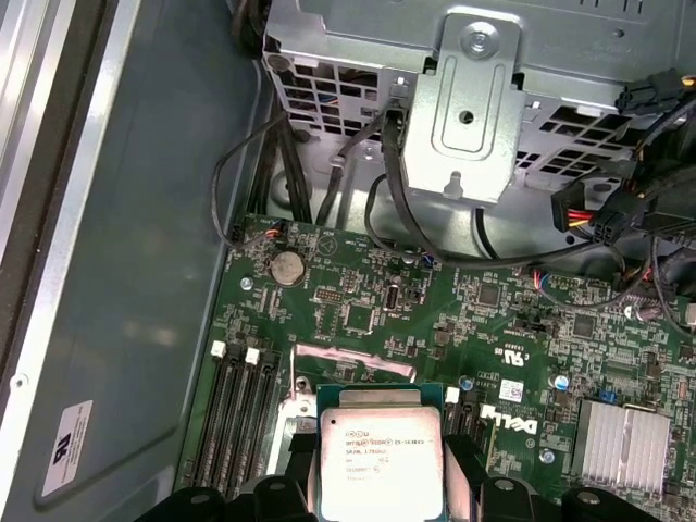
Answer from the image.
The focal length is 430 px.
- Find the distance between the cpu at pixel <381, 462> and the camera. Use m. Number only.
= 0.150
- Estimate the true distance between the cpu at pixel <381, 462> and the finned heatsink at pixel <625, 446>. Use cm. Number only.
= 17.4
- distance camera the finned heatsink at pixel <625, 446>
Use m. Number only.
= 0.240
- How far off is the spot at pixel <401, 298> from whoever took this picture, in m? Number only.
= 0.262
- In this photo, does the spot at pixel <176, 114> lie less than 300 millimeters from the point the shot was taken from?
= Yes.
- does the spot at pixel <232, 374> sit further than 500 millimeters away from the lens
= No.
